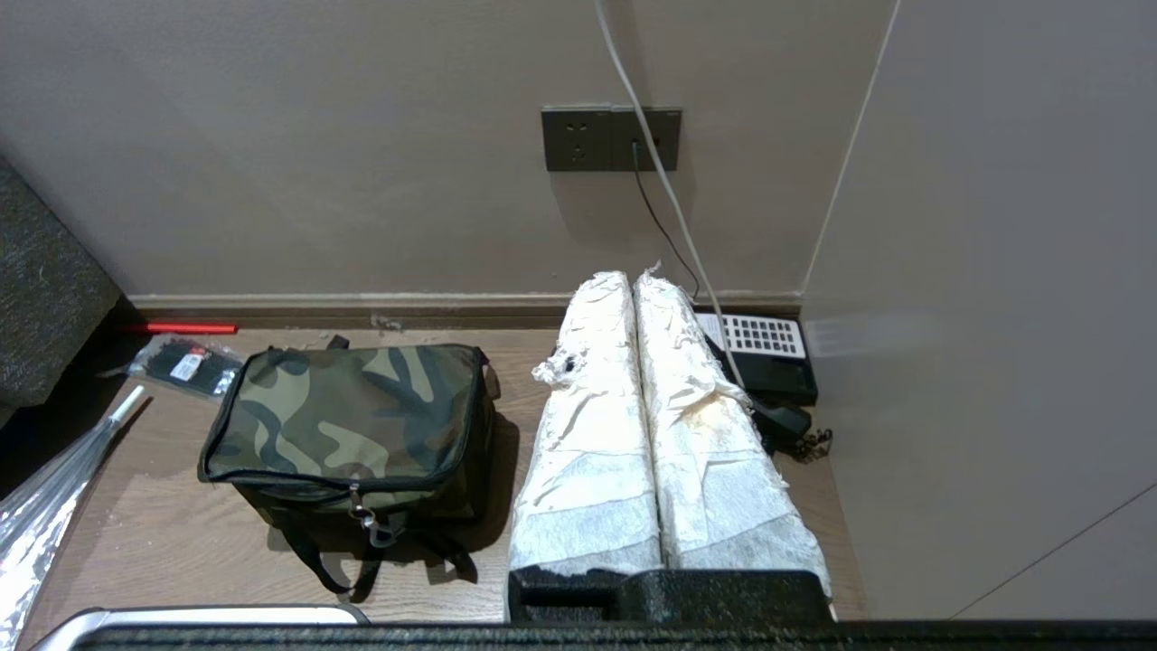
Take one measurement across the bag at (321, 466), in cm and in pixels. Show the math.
True span ~ 33.9 cm
Edges: (200, 459), (488, 477)
Span in pixels = sqrt((488 - 200)**2 + (477 - 459)**2) = 289 px
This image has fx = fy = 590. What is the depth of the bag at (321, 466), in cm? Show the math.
Depth = focal length * true span / span in pixels = 590 * 33.9 / 289 = 69.2 cm
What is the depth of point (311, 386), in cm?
73.6
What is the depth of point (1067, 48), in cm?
40.1
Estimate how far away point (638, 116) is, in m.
0.723
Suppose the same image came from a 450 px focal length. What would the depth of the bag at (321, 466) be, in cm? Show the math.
Depth = focal length * true span / span in pixels = 450 * 33.9 / 289 = 52.8 cm
